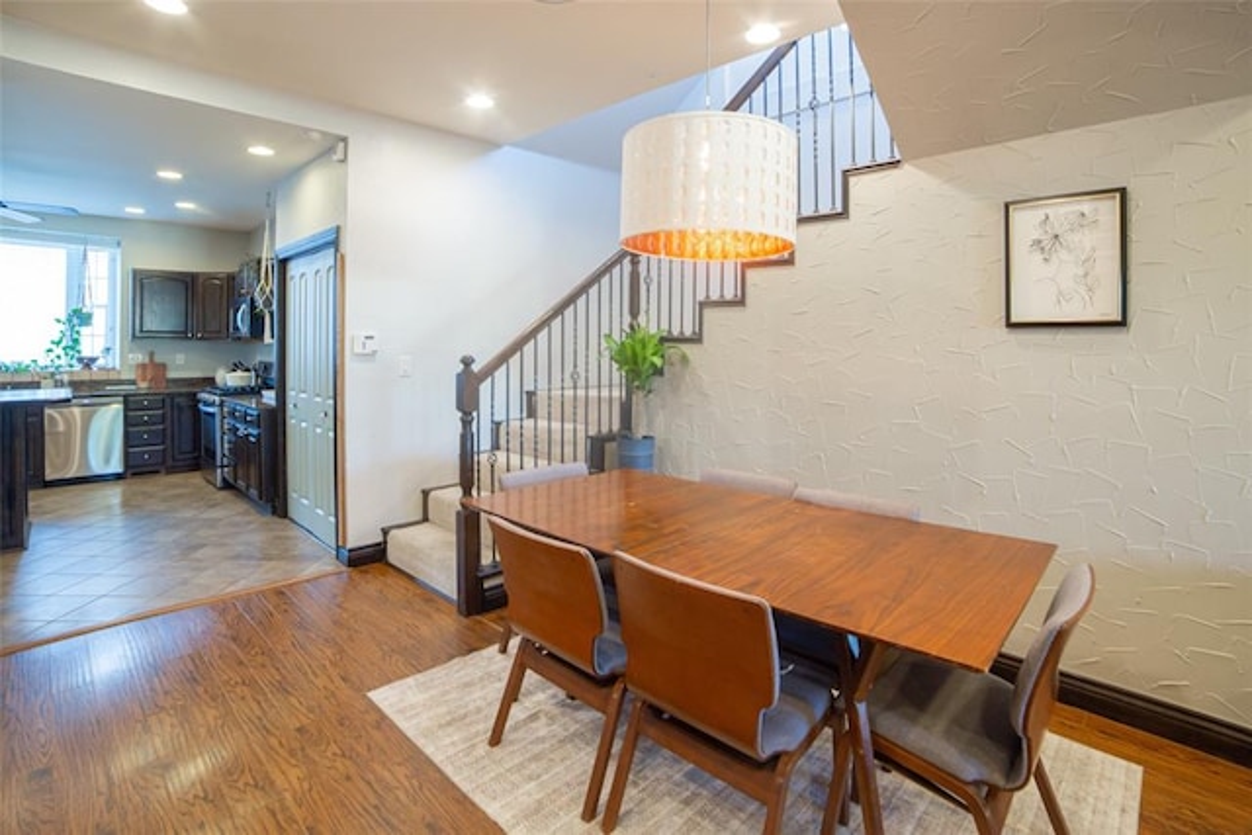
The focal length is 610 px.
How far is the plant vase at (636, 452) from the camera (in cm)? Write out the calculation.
Endpoints: (618, 452), (656, 452)
Real size ~ 23.6 cm
Size in the image = 656 - 618 = 38 px
Distance from the camera = focal length * real size / size in the image = 610 * 23.6 / 38 = 378.8 cm
